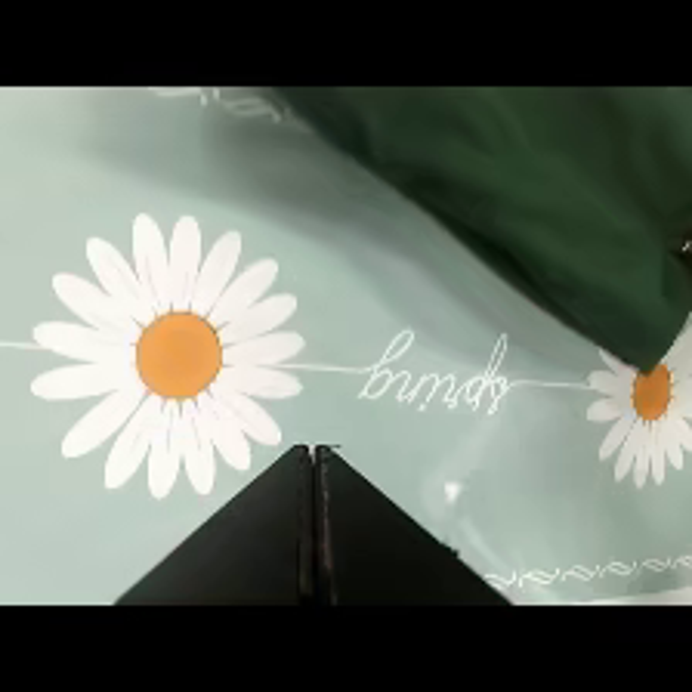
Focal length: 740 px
The camera is separated from pixel (267,279) by 13.2 inches.
For pixel (517,495) versus pixel (47,183), the deeper object is pixel (517,495).
Judging by eye, pixel (344,304) is 14.0 inches from the camera.
The actual distance between pixel (103,316) and pixel (517,495) is close to 9.8 inches.
The segment joining pixel (54,211) and pixel (47,183) has a length of 0.4 inches.
The real-world distance between pixel (344,304) and pixel (267,279) is approximately 1.7 inches.
